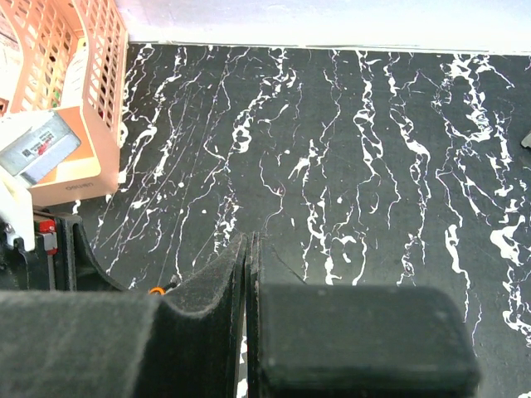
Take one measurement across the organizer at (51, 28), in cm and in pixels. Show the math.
True span: about 14.0 cm
Opposite edges: (9, 104), (122, 95)
Apparent span = sqrt((122 - 9)^2 + (104 - 95)^2) = 113 px
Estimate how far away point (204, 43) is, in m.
0.520
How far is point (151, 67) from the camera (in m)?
0.501
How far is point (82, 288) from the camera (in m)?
0.208
